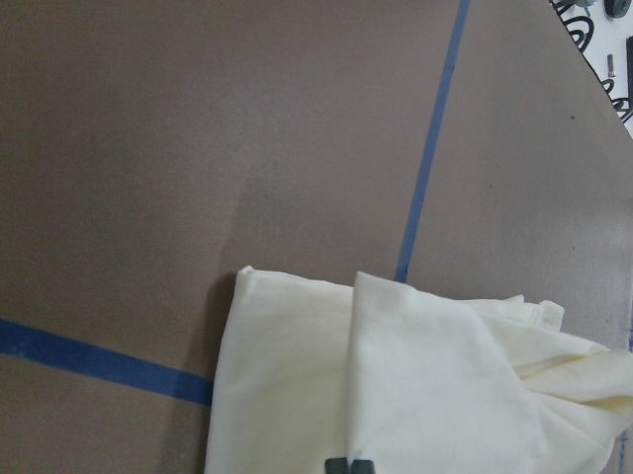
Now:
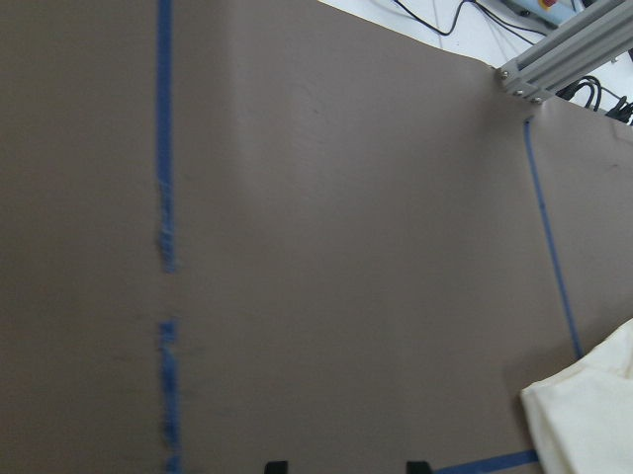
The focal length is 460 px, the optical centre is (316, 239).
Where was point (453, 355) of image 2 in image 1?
[132, 119]
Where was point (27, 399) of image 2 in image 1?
out of view
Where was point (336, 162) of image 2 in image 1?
out of view
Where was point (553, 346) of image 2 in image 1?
[364, 248]
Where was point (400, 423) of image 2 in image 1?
out of view
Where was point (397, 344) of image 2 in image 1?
out of view
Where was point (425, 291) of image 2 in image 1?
out of view
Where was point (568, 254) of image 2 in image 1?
[457, 154]
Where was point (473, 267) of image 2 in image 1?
[276, 33]
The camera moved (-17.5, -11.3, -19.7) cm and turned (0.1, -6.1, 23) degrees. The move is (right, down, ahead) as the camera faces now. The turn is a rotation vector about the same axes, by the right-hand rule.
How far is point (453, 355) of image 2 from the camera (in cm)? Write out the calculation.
Match in image 1: (132, 119)
Lens distortion: small
Without the rotation = (132, 119) rotated by (-0.1, 6.1, -23) degrees = (155, 193)
Disparity in x = 155 - 453 = -298 px
Pixels from centre = 155 - 316 = -161 px
Depth = (focal length × move right - pixels from centre × move ahead) / disparity = (460 × (-17.5) - (-161) × (-19.7)) / (-298) = (-8050 - 3171.7) / (-298) = -11221.7 / (-298) = 37.7 cm
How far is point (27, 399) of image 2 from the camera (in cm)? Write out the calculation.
Match in image 1: out of view, so can't triangulate
Estimated depth ≈ 23.2 cm
